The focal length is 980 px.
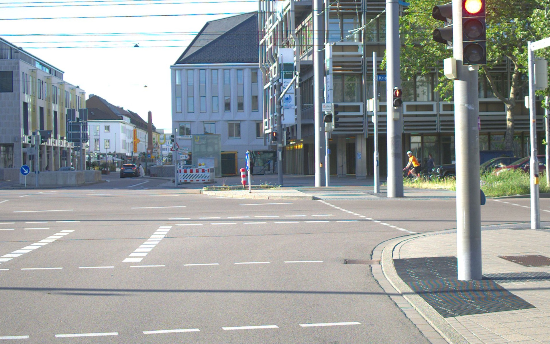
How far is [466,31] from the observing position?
58307mm

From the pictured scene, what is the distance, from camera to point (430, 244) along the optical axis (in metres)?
16.1

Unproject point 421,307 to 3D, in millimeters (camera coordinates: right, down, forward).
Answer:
(1469, 1367, 9721)

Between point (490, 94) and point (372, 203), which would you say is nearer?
point (372, 203)

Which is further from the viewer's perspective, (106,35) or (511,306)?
(106,35)

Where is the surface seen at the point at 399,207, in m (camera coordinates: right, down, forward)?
(3.31, 1.00, 25.64)

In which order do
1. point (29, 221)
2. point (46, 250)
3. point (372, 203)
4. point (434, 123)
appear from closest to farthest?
1. point (46, 250)
2. point (29, 221)
3. point (372, 203)
4. point (434, 123)

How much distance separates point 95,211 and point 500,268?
47.1 ft

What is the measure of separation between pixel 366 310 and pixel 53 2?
26459mm

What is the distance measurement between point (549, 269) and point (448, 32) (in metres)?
49.2

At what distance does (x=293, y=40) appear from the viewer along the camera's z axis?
71.9 meters

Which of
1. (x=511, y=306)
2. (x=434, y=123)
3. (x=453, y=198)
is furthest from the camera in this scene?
(x=434, y=123)

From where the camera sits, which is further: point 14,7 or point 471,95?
point 471,95

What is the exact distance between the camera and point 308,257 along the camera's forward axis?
14185mm

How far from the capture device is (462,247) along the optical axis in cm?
1524

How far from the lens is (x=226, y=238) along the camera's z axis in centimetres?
1758

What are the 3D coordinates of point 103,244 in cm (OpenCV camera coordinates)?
(-284, 126, 1641)

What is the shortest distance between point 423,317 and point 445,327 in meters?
0.62

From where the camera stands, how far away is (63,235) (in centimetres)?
1810

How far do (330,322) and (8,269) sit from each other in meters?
5.61

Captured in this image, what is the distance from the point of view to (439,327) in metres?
8.64

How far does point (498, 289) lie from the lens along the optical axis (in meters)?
10.8

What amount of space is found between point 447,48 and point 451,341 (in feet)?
170
